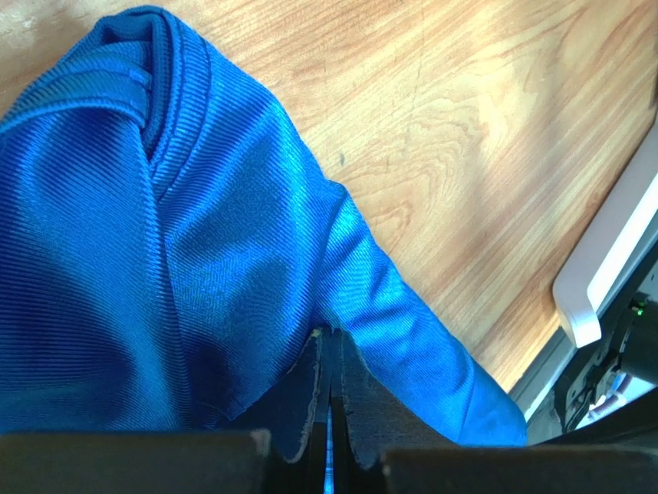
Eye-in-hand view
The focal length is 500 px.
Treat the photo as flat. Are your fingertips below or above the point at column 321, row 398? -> above
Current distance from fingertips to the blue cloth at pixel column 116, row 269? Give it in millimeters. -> around 68 mm
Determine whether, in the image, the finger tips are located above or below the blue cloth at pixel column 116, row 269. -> below
